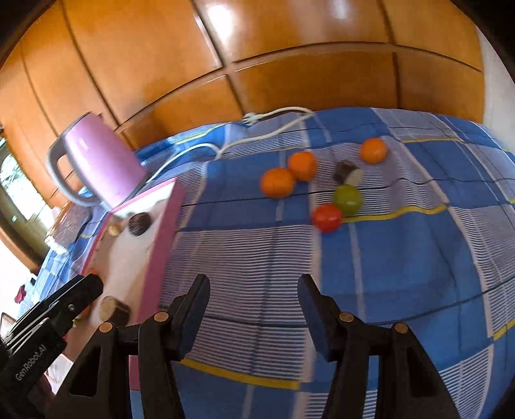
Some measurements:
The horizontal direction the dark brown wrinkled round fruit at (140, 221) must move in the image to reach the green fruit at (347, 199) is right.
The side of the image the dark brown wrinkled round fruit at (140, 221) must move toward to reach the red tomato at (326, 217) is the right.
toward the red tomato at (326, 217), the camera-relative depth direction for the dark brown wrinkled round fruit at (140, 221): closer
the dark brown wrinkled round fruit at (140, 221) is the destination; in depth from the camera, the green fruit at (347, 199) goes farther
